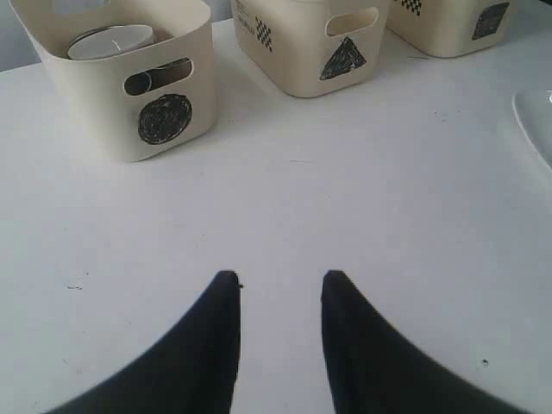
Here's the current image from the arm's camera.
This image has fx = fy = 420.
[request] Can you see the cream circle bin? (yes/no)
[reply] Yes.
